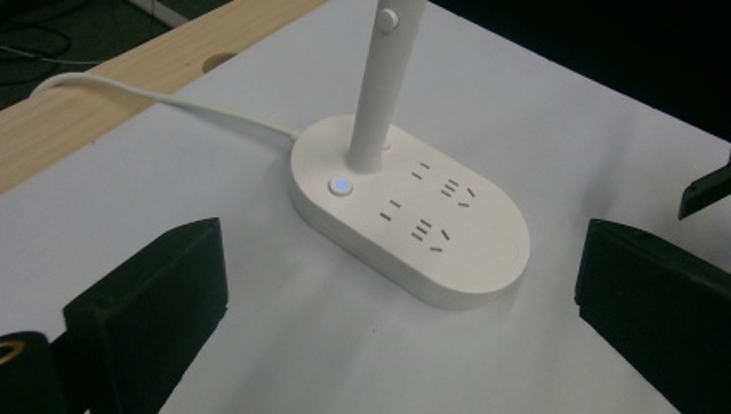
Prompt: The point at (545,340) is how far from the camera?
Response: 0.247 m

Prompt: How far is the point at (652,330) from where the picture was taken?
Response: 0.071 m

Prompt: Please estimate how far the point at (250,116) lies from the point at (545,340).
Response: 0.269 m

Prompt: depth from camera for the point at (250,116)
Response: 0.296 m

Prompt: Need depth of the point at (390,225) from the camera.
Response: 0.241 m

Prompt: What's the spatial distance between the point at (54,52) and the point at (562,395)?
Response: 1.815 m

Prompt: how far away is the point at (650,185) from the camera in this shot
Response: 0.347 m

